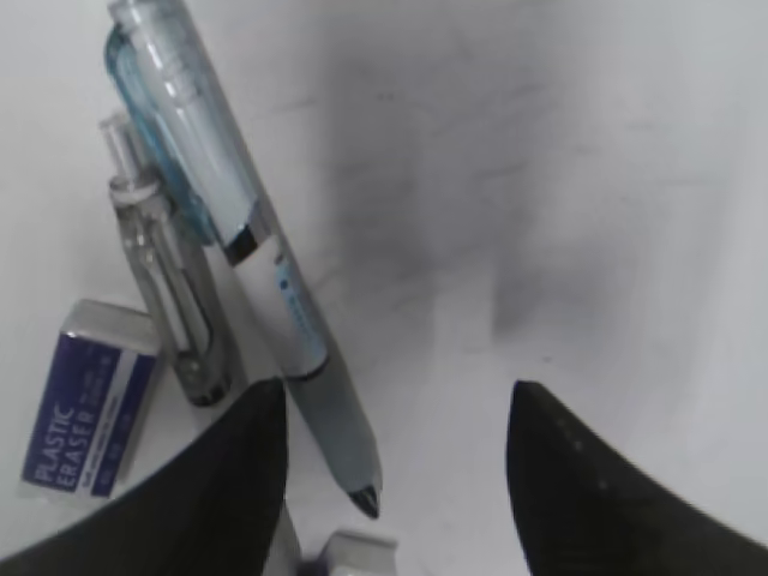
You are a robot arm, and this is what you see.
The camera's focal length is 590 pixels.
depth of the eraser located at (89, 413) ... 13.9cm
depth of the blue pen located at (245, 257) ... 12.9cm
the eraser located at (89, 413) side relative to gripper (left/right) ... left
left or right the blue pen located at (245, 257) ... left
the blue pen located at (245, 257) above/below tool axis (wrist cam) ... 3.1cm up
